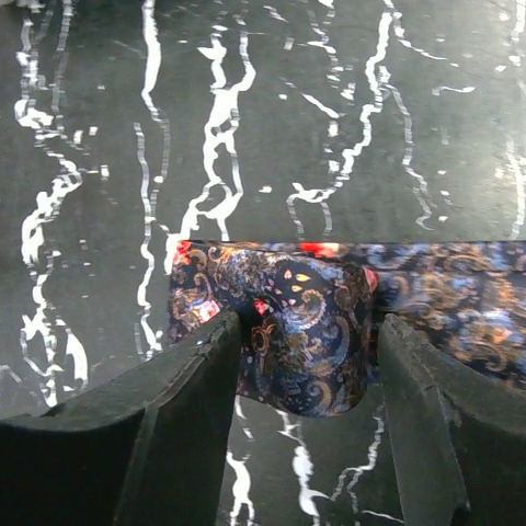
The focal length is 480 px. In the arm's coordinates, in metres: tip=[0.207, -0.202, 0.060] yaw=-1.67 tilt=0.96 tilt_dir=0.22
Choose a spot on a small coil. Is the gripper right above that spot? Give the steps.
Small coil: at (304, 340)
Going straight down, the gripper lands at: (307, 323)
Error right in the picture ≈ 0.008 m
Error up in the picture ≈ -0.002 m
Picture right, in the arm's axes = (cos(yaw), sin(yaw)) = (cos(-1.67), sin(-1.67)) = (-0.099, -0.995)
Picture up, in the arm's axes = (-sin(yaw), cos(yaw)) = (0.995, -0.099)
Move = error right · picture right + error up · picture up = 0.008 · (-0.099, -0.995) + (-0.002) · (0.995, -0.099) = (-0.003, -0.008) m
Target = tip + move = (0.207, -0.202) + (-0.003, -0.008) = (0.204, -0.210) m
Length of the move = √((-0.003)² + (-0.008)²) = 0.009 m
Lined up (within 0.02 m)? 0.009 < 0.02, so yes
